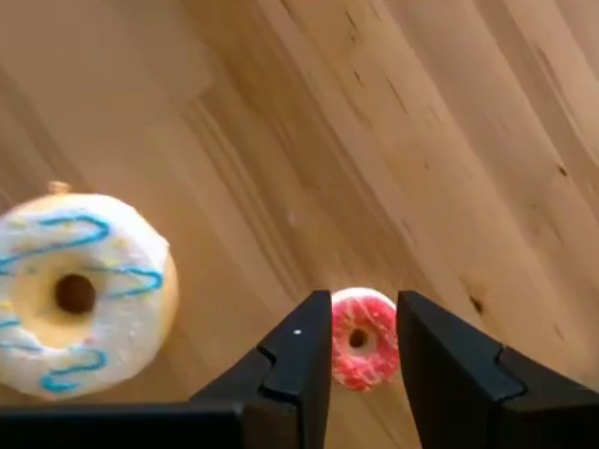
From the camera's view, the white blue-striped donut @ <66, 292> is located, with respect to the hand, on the left.
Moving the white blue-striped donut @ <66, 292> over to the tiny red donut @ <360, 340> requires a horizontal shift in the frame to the right.
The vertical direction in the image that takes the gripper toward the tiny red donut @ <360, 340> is down.
